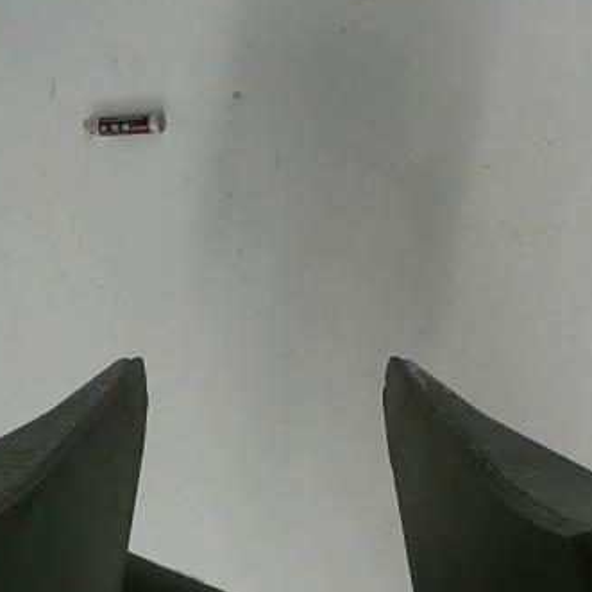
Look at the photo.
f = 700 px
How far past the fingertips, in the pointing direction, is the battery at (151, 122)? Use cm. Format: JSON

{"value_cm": 20.0}

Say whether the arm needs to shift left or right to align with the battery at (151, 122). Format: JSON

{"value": "left"}

